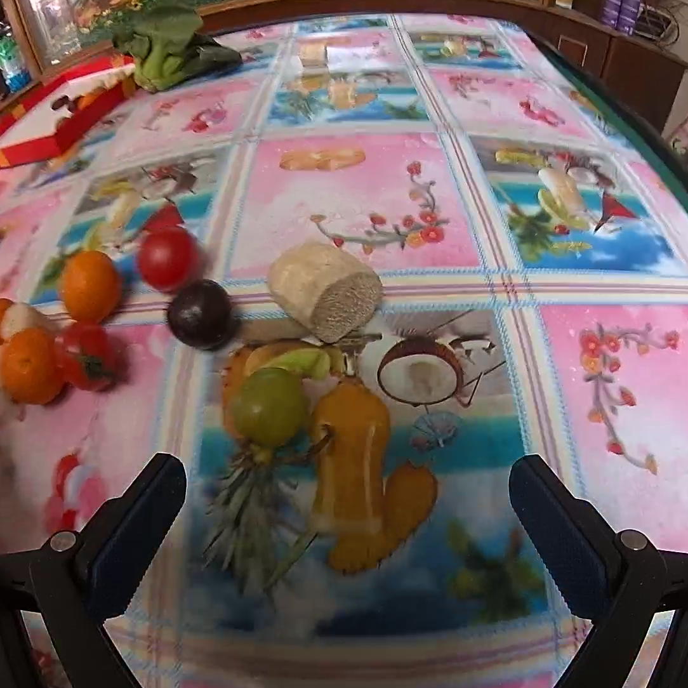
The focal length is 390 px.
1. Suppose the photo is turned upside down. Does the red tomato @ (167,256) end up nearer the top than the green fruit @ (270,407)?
no
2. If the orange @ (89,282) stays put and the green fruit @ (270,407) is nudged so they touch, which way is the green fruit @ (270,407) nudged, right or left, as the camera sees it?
left
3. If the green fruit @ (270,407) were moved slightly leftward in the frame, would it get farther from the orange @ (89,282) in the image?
no
